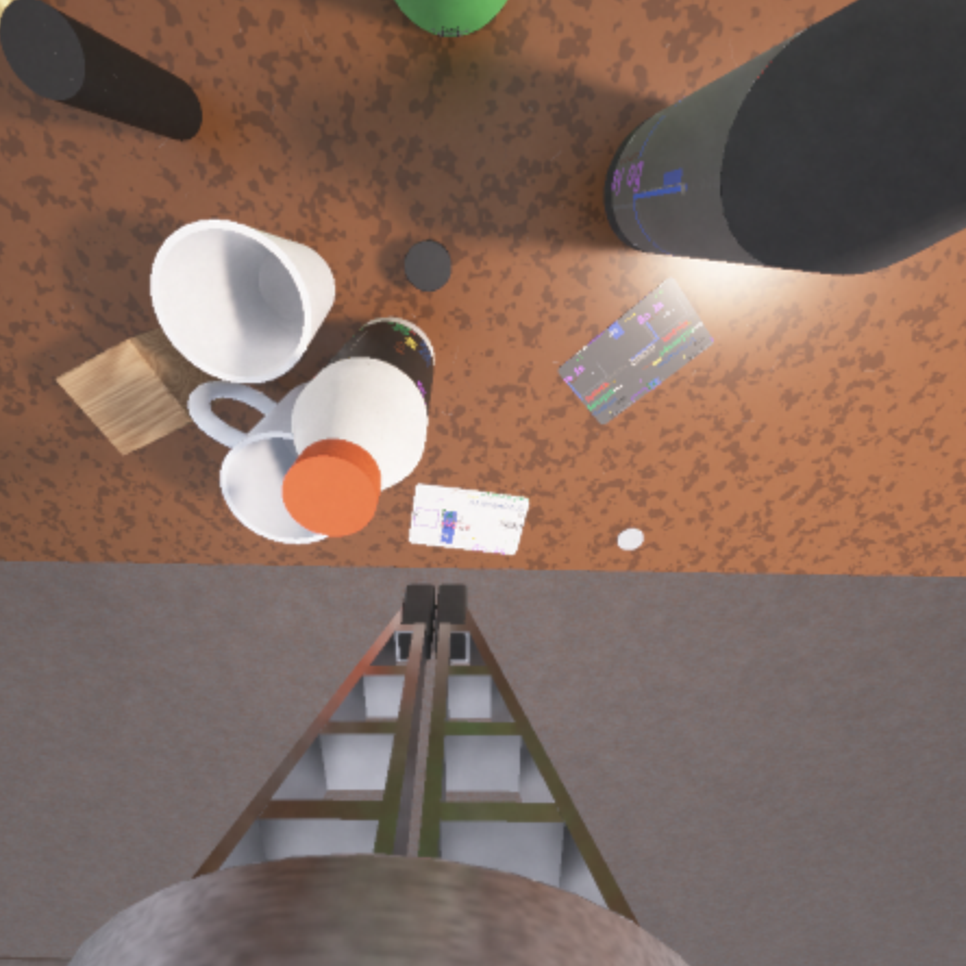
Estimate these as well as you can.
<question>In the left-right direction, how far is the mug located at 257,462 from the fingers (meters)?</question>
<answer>left: 0.117 m</answer>
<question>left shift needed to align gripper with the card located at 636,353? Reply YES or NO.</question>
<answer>NO</answer>
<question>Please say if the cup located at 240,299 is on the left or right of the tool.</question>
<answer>left</answer>
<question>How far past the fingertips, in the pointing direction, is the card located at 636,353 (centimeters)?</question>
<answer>about 17.5 cm</answer>
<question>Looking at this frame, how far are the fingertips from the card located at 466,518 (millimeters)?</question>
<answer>about 201 mm</answer>
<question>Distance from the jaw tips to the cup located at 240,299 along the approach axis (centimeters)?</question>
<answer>about 13.7 cm</answer>
